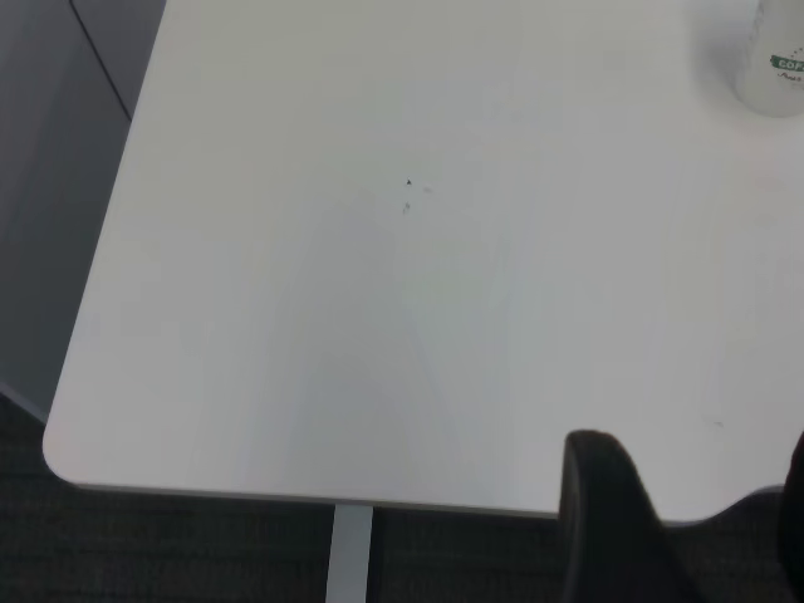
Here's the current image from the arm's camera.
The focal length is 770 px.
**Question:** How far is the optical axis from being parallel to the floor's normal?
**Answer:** ~28 degrees

